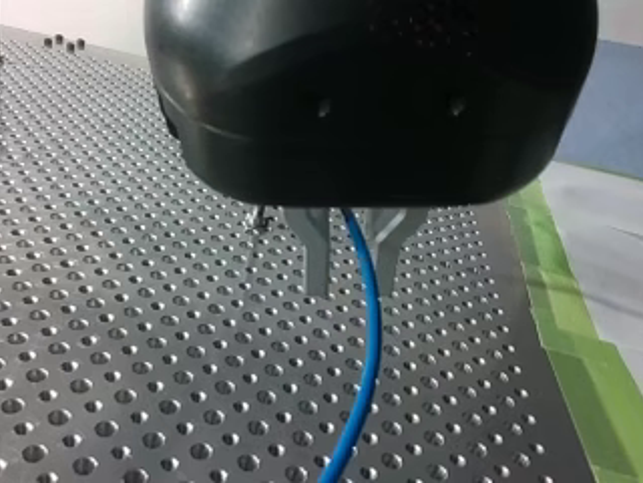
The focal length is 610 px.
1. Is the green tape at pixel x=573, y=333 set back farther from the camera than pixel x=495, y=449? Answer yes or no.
yes
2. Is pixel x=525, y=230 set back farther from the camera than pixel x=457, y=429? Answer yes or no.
yes
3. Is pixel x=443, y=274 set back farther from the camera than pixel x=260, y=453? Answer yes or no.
yes
